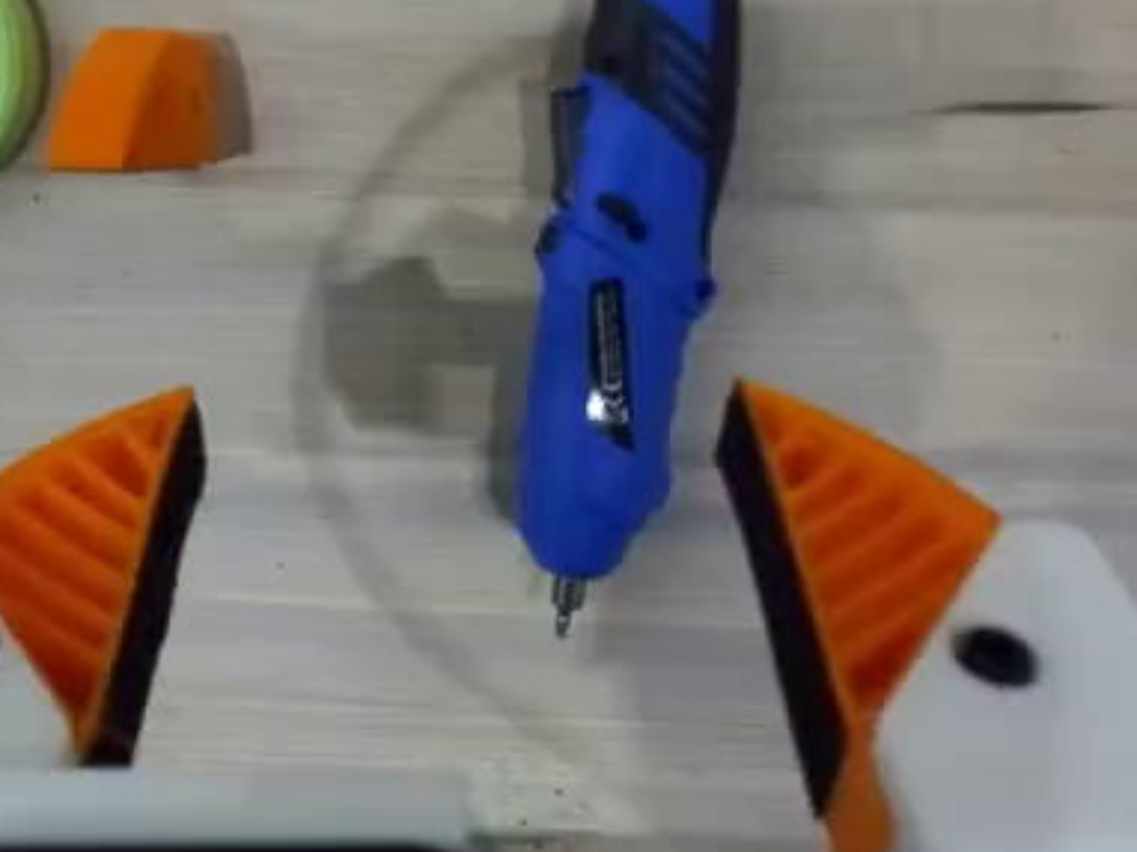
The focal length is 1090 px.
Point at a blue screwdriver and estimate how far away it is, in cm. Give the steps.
Location: (647, 105)
Opposite edges: (538, 259), (710, 277)
Size in pixels = √((710 - 538)² + (277 - 259)²) = 173 px
Physical size ≈ 5.1 cm
Distance = focal length · physical size / size in pixels = 1090 · 5.1 / 173 = 32.1 cm
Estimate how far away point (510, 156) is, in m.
0.352
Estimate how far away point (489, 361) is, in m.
0.366
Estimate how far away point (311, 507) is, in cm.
37.9
